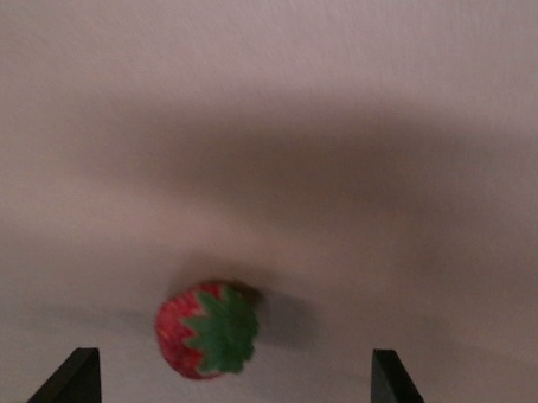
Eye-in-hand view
Prompt: How far is the red strawberry from where the picture was taken in inches? A rough figure will do.
Response: 6 inches

Prompt: Measured side to side, is the red strawberry larger than 2.1 inches?
Response: Nope

